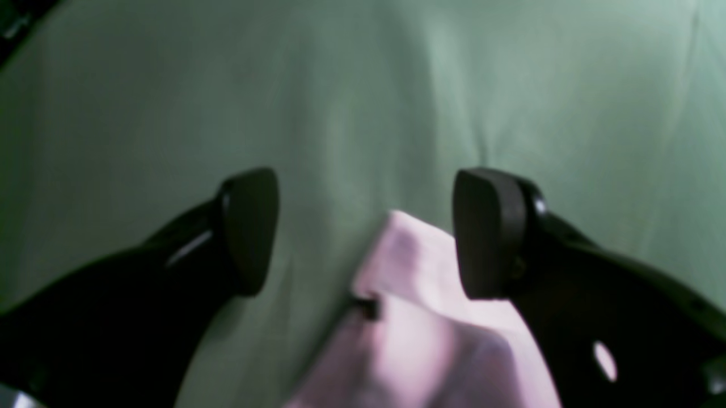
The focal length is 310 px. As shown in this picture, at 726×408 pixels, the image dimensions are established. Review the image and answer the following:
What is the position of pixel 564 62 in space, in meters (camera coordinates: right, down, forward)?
(0.126, -0.093, 0.197)

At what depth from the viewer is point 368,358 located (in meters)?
0.136

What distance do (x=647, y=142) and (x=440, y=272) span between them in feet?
0.518

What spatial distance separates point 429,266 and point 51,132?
196 mm

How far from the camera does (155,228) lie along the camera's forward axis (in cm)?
14.4

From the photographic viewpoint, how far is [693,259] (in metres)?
0.170

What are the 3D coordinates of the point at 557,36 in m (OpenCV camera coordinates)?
(0.124, -0.113, 0.201)

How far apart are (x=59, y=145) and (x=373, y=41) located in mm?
171

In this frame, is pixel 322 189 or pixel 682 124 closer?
pixel 322 189

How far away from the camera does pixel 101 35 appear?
16.5cm

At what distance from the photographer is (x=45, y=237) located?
0.136m

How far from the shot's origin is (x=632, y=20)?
0.696 ft

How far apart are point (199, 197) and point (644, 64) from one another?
287 mm

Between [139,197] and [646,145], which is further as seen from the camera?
[646,145]

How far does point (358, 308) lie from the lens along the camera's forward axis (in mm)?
144

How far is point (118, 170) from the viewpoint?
0.148m

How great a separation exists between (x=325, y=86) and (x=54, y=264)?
6.03 inches

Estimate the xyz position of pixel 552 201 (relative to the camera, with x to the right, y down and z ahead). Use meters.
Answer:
(0.102, -0.003, 0.170)

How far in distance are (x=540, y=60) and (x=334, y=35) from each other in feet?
0.430

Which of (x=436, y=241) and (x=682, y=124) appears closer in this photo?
(x=436, y=241)

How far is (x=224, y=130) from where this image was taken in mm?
159
